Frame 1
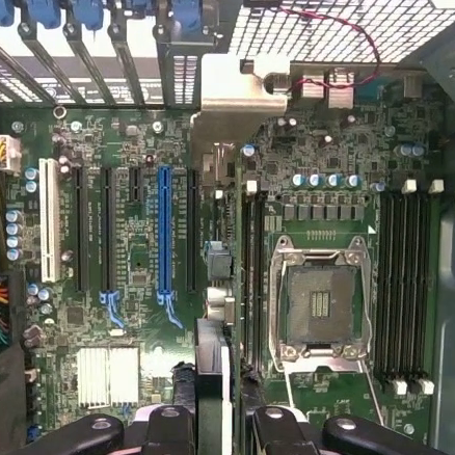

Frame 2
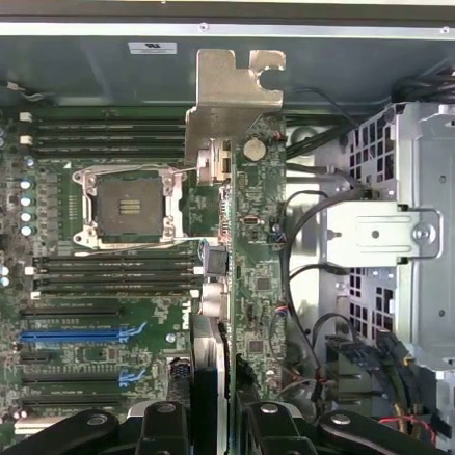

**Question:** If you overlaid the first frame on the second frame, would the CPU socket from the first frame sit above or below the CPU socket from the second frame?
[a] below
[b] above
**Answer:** [a]

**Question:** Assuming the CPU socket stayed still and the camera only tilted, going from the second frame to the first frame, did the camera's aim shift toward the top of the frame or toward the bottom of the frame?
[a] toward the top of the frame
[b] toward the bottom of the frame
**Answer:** [a]

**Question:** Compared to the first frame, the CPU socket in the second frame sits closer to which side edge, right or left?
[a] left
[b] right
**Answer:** [a]

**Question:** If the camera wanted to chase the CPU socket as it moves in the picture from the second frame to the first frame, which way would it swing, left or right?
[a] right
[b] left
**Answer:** [a]

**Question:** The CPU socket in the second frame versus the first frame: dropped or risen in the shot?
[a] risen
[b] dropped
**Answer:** [a]

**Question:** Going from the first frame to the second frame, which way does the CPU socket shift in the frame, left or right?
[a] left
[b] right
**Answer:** [a]

